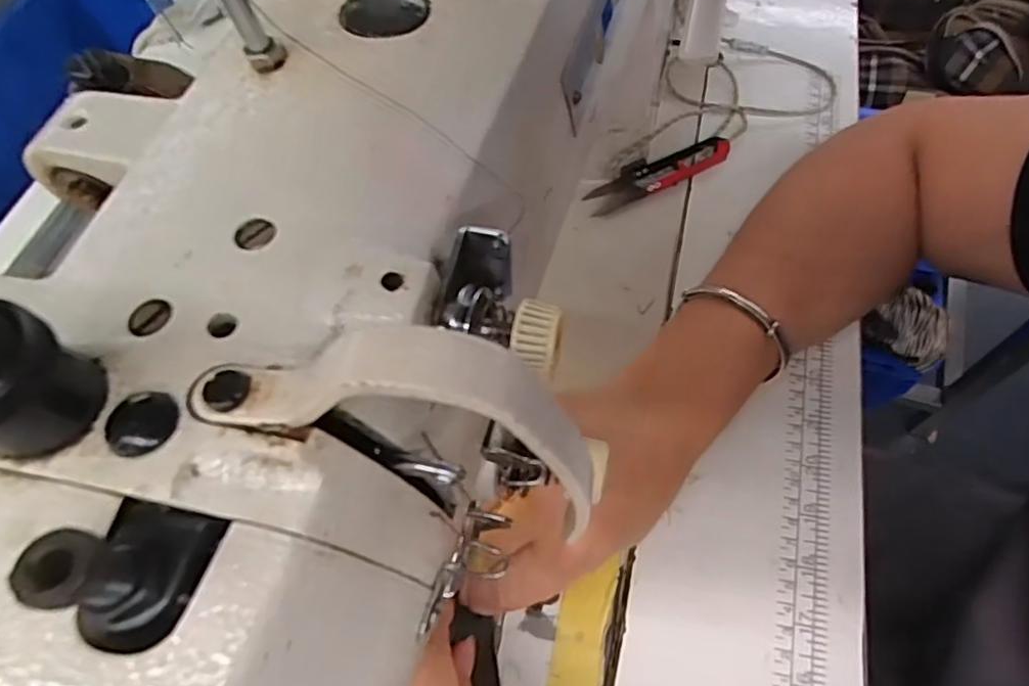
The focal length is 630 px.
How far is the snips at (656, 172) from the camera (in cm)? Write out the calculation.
Opposite edges: (583, 200), (727, 139)
True span: about 10.5 cm
Span in pixels = sqrt((727 - 583)^2 + (200 - 139)^2) = 156 px
Depth = focal length * true span / span in pixels = 630 * 10.5 / 156 = 42.4 cm
